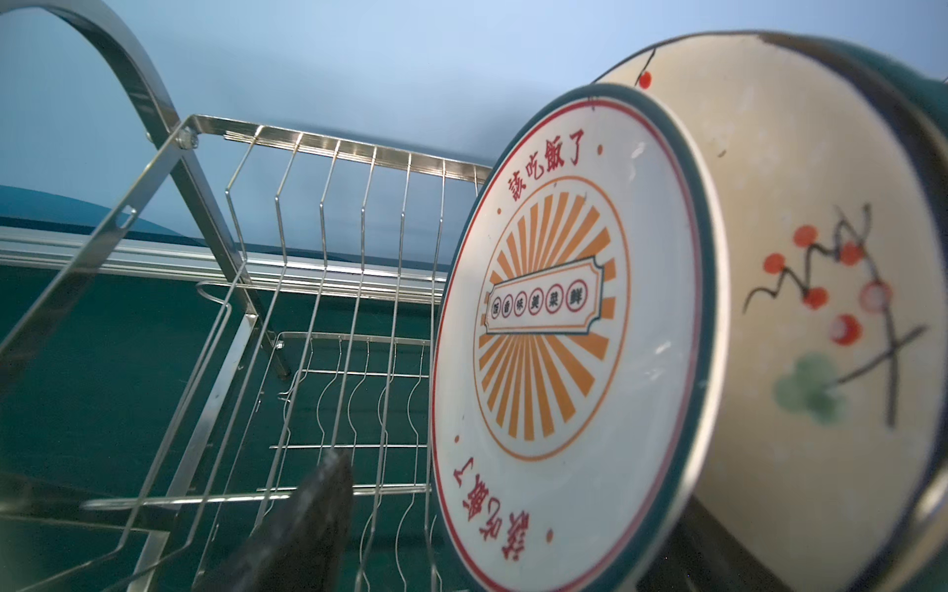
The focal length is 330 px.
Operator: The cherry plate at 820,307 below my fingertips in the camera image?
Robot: no
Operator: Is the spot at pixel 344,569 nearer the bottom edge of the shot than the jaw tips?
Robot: yes
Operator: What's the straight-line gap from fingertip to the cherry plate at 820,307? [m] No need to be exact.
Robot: around 0.09 meters
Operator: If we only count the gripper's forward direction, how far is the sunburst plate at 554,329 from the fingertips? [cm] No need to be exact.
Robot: around 4 centimeters
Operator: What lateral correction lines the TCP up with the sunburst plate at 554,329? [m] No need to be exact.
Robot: 0.03 meters right
